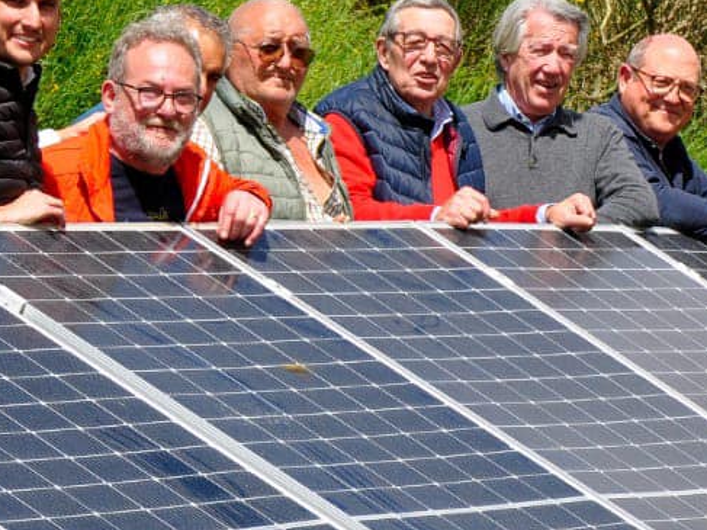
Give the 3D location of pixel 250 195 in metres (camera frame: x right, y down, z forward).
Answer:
(-0.34, -0.23, 7.01)

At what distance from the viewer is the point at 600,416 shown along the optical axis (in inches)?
260

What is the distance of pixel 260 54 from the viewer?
27.7 feet

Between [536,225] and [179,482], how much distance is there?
3.23m

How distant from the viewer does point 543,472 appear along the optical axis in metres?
6.03

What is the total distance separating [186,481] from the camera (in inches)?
210

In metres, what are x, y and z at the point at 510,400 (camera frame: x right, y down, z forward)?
(0.48, 0.42, 6.47)

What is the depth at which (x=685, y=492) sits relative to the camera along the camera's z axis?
243 inches

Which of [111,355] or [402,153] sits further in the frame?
[402,153]

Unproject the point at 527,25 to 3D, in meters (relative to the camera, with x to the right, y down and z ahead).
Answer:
(0.75, -1.03, 9.00)

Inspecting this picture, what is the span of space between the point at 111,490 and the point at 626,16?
13.6 meters

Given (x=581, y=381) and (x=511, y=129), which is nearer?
(x=581, y=381)

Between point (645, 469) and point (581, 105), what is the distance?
36.2 feet

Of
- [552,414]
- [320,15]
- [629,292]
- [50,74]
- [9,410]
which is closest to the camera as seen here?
[9,410]

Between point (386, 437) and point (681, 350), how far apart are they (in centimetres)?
182

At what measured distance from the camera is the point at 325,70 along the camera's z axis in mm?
15800

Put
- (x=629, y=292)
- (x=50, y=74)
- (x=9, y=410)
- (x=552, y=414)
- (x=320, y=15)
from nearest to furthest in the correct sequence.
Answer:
(x=9, y=410) < (x=552, y=414) < (x=629, y=292) < (x=50, y=74) < (x=320, y=15)

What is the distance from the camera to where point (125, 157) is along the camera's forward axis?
7.23 m

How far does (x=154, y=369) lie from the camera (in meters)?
5.95

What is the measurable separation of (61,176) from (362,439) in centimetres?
186

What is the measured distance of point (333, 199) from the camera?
27.7 ft

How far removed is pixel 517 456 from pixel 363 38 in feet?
38.9

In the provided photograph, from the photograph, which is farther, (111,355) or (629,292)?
(629,292)
